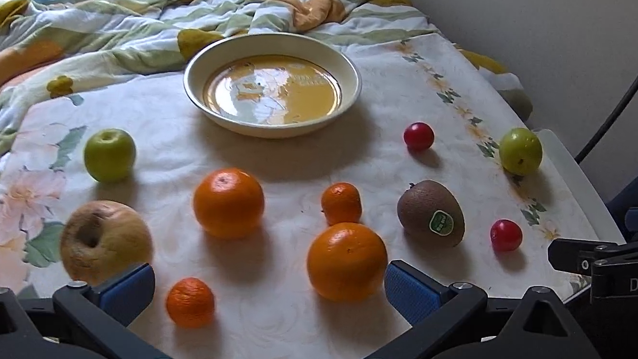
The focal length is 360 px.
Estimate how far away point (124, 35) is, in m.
0.850
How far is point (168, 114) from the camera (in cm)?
39.4
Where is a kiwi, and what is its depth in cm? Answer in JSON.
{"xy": [431, 217], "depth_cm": 26.4}
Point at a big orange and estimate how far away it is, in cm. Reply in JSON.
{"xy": [348, 256], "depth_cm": 23.1}
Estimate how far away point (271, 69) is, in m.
0.442
